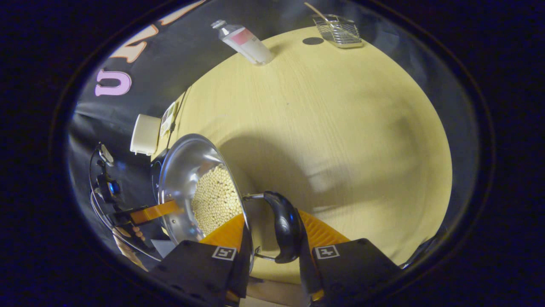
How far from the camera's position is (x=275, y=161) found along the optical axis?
0.713 feet

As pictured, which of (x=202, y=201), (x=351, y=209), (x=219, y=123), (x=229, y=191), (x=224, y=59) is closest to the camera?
(x=351, y=209)

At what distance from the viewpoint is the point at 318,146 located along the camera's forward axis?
0.615ft

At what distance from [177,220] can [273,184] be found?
0.841 ft

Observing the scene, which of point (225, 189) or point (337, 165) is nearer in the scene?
point (337, 165)

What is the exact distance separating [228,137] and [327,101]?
207 millimetres

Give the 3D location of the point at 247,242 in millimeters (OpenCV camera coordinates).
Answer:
(-19, 73, 84)

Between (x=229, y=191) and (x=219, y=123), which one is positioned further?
(x=219, y=123)

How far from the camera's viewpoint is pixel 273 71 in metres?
0.247

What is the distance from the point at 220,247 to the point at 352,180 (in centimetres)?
17.1

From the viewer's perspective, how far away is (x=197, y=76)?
412 millimetres

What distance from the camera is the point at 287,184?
20.2cm

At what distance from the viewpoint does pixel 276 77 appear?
0.789 ft

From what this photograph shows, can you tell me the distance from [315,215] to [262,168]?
4.73 inches

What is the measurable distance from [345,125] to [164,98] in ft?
2.466

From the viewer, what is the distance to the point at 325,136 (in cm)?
18.4

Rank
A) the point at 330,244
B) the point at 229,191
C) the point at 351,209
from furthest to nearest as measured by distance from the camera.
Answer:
the point at 229,191, the point at 351,209, the point at 330,244

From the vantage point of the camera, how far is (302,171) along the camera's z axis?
0.637ft

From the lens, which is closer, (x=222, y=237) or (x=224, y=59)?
(x=222, y=237)

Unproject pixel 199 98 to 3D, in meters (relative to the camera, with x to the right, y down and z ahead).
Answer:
(-0.253, -0.229, 0.381)

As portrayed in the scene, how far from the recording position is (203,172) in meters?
0.253

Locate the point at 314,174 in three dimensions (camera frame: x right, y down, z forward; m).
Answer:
(0.059, 0.028, 0.185)

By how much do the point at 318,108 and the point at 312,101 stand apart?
0.019m
